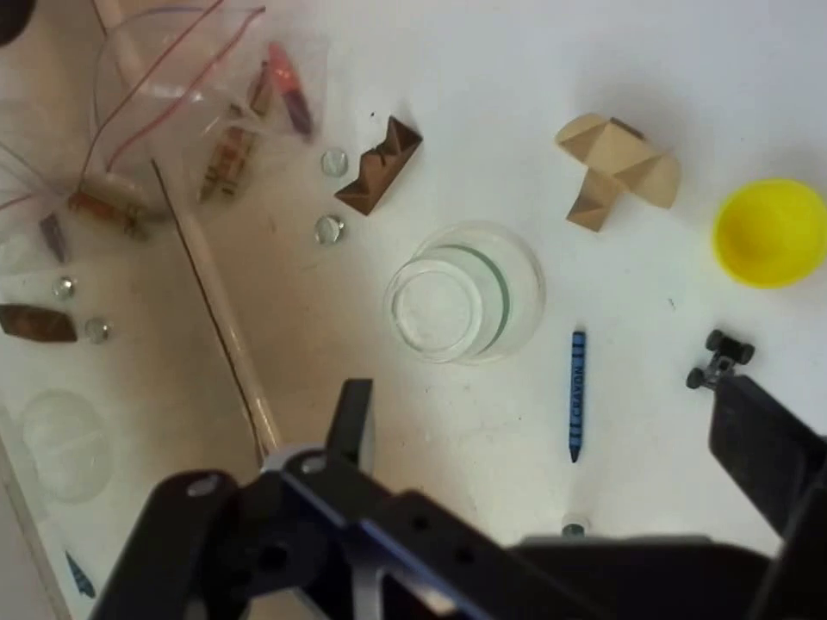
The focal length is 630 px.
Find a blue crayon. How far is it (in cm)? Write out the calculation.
Location: (579, 334)
Endpoints: (574, 462), (579, 331)
Size in the image = √((579 − 574)² + (462 − 331)²) = 131 px
True size ≈ 8.5 cm
Distance = focal length × true size ÷ size in the image = 630 × 8.5 ÷ 131 = 40.9 cm
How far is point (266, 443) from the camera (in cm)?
46.9
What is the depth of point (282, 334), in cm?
45.5
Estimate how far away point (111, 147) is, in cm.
36.0
